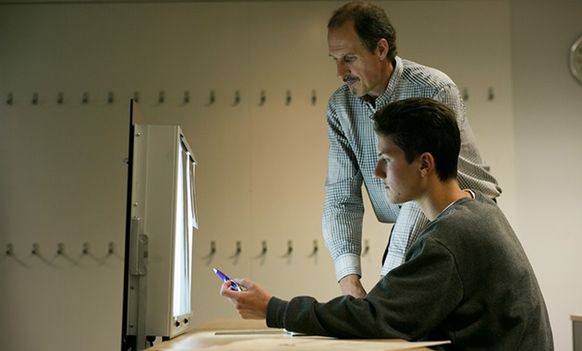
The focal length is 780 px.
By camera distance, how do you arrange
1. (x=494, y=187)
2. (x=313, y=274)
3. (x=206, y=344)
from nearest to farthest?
(x=206, y=344)
(x=494, y=187)
(x=313, y=274)

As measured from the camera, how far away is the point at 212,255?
452 centimetres

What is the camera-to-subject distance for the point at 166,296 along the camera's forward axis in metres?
1.60

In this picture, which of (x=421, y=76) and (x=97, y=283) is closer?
(x=421, y=76)

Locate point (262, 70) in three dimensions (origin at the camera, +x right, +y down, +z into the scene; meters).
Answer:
(-0.17, -0.62, 4.65)

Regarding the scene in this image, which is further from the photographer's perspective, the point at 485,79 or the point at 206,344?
the point at 485,79

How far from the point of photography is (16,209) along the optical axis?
4.60 m

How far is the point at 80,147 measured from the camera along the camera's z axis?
182 inches

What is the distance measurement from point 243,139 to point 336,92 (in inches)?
90.6

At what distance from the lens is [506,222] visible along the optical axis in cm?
153

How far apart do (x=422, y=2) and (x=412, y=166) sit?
3.33 m

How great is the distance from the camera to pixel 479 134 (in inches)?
179

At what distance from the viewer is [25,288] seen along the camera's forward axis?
4543mm

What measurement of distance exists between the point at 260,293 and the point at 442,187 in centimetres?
43

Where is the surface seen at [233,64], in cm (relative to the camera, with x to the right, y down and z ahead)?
(-34, -67, 467)

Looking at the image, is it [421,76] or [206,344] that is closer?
[206,344]

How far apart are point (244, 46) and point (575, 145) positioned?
2.02 metres

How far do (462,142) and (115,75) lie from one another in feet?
10.2

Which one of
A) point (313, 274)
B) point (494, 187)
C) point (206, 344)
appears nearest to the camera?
point (206, 344)

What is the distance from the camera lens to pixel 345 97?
2.32 metres

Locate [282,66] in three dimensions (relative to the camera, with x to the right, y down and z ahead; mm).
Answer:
(-52, -646, 4652)

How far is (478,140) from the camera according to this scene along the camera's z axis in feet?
14.9
